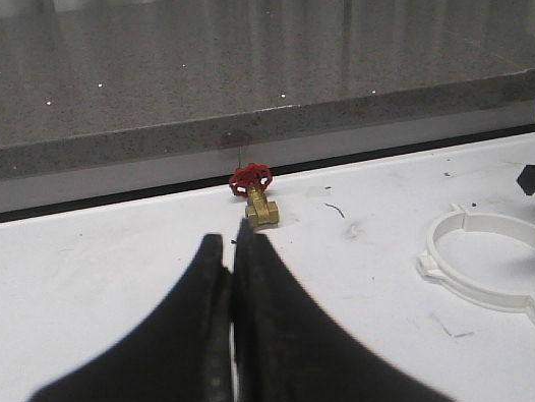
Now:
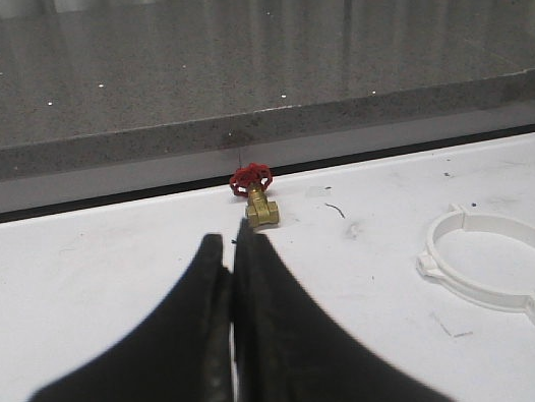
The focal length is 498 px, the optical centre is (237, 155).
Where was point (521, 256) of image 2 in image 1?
[521, 257]
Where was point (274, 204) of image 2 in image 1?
[273, 204]
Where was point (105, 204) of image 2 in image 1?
[104, 203]
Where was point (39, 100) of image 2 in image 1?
[38, 99]
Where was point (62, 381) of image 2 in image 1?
on the gripper
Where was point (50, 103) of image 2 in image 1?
[49, 102]
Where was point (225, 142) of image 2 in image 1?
[224, 142]
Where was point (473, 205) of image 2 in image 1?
[473, 205]
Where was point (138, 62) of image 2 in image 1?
[138, 62]
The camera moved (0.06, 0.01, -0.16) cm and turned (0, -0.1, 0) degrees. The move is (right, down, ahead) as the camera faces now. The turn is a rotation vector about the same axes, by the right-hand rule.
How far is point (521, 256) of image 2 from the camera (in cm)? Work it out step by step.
Same point in image 1: (521, 257)
Lens distortion: small
Corrected for the turn = (521, 257) rotated by (0, 0.1, 0) degrees = (522, 257)
Parallax in x = 522 - 521 = 1 px, too small to triangulate
Estimated depth ≈ 49.0 cm
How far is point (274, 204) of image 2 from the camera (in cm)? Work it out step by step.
Same point in image 1: (273, 204)
Lens distortion: small
Corrected for the turn = (273, 204) rotated by (0, 0.1, 0) degrees = (274, 204)
Parallax in x = 274 - 274 = 0 px, too small to triangulate
Estimated depth ≈ 55.2 cm
